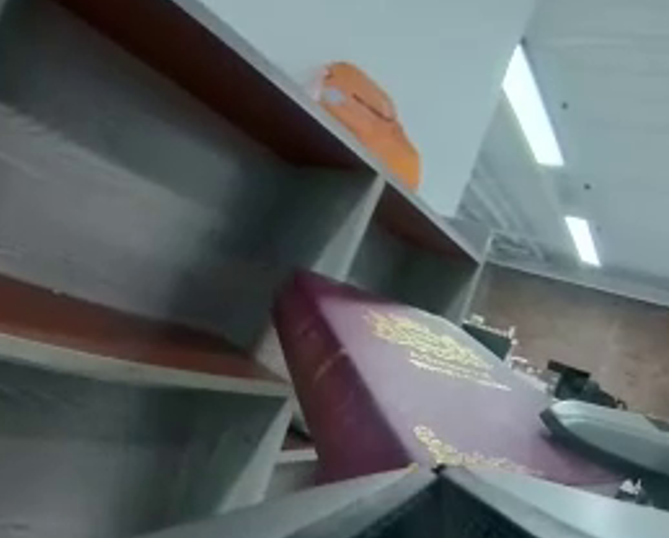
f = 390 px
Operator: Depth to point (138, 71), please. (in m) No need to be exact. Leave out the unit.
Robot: 0.32
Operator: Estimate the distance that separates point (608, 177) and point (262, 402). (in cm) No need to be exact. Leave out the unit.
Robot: 337
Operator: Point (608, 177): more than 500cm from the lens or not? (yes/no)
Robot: No
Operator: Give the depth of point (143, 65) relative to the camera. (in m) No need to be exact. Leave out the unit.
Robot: 0.32
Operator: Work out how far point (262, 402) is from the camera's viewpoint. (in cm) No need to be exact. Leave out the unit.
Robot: 36
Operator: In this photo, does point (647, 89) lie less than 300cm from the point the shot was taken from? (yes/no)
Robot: Yes
